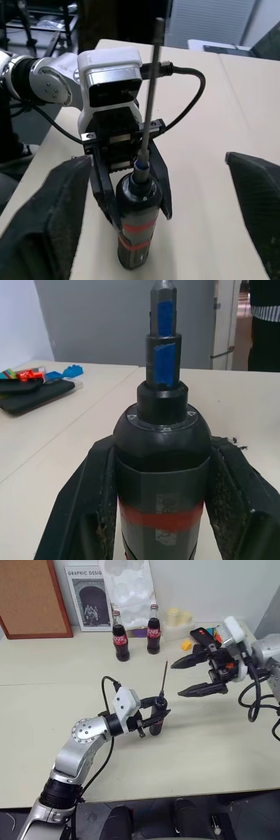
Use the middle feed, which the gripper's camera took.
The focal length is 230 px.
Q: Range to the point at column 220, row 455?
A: 7.5cm
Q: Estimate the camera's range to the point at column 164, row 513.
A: 7.7cm
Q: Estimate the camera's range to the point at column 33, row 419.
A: 42.5cm
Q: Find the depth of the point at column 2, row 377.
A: 56.2cm
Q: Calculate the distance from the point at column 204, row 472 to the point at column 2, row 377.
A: 61.9cm
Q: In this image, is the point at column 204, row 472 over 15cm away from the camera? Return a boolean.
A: false
